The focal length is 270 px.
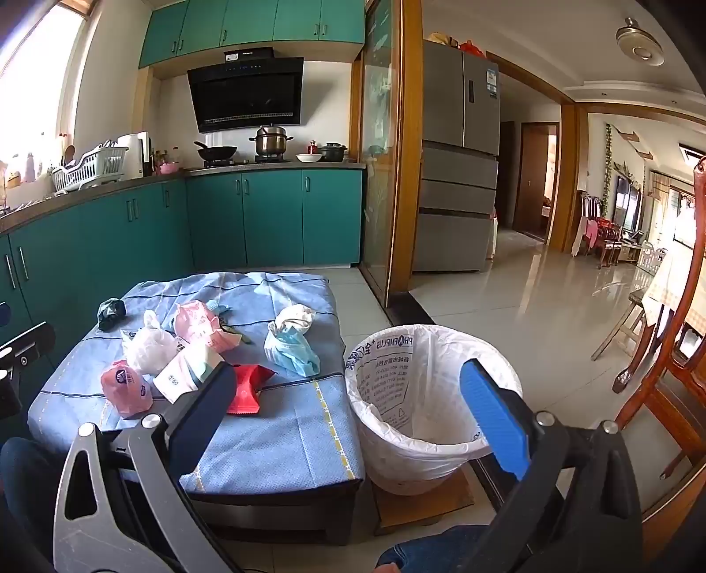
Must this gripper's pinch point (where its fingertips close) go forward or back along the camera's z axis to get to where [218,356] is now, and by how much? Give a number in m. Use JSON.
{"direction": "forward", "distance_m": 0.161}

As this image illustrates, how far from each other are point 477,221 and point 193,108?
8.461ft

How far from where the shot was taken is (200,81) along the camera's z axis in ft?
4.457

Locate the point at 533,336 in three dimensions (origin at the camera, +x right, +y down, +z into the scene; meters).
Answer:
(1.056, 0.291, 1.285)

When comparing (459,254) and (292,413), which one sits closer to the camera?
(292,413)

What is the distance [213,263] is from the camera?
1830 mm

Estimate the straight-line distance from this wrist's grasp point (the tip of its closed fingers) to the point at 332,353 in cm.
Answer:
28.3

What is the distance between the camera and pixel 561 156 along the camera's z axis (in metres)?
2.788

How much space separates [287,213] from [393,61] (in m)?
1.214

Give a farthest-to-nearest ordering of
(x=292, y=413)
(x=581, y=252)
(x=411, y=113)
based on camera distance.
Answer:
(x=581, y=252) > (x=411, y=113) > (x=292, y=413)

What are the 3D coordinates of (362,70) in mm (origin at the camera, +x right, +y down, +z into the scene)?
(97, -1690, 1636)

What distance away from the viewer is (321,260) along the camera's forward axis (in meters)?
1.991

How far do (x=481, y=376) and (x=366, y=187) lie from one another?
1.878 m

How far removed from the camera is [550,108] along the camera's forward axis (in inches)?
105.15

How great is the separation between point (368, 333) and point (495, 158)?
1645 millimetres

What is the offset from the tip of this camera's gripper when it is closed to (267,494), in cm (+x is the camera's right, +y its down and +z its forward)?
(-8.2, 16.6, 6.8)

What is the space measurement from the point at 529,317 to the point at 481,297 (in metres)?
0.373

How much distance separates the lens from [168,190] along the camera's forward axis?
1.291 m

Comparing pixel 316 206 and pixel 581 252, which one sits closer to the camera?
pixel 316 206

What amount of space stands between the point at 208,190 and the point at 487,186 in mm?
2032

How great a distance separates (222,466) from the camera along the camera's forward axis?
0.209m

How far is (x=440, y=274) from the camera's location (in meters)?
2.053

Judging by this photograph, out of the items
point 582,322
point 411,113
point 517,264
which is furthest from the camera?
point 517,264

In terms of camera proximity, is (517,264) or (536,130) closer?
(517,264)

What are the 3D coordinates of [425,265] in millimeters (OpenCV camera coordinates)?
(556, -155, 1960)

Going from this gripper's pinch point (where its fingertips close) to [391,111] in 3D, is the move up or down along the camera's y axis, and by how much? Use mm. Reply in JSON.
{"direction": "up", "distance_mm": 970}

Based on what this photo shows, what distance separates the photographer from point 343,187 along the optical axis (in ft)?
5.899
